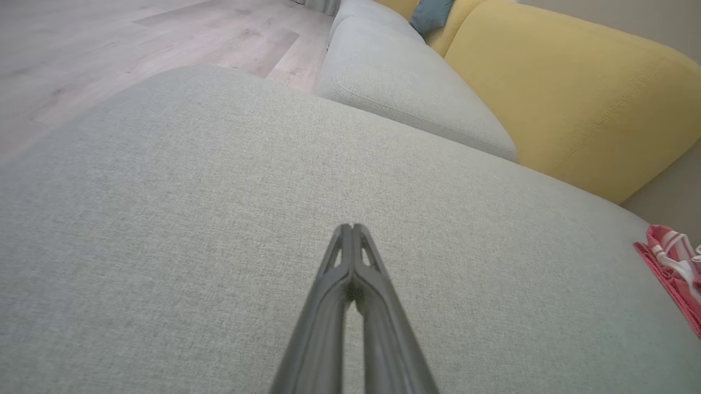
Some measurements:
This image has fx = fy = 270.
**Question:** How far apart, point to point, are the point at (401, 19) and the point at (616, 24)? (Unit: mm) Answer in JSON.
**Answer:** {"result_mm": 1352}

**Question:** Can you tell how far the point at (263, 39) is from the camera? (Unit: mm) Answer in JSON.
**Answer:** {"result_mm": 1710}

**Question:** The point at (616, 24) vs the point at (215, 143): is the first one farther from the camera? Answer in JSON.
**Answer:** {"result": true}

